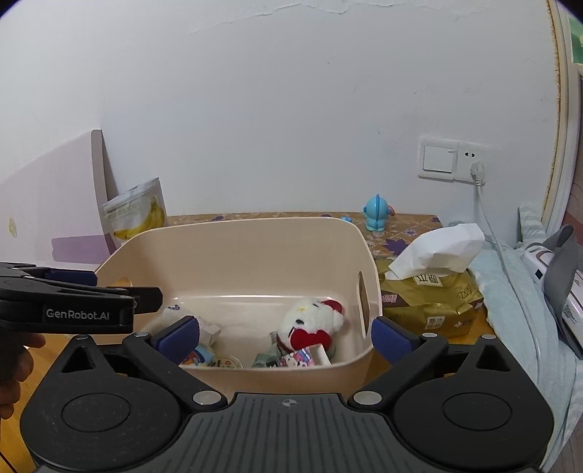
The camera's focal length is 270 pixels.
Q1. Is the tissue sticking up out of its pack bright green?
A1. No, the tissue is white.

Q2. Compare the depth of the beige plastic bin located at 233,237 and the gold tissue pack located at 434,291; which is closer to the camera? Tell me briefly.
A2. Going with the gold tissue pack.

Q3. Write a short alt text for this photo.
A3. A black gripper in front of an open bin holding a few small items, on a table against a plain wall.

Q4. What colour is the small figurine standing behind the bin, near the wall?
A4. Light blue

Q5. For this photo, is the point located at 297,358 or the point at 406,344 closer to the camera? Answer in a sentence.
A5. The point at 406,344 is the nearer one.

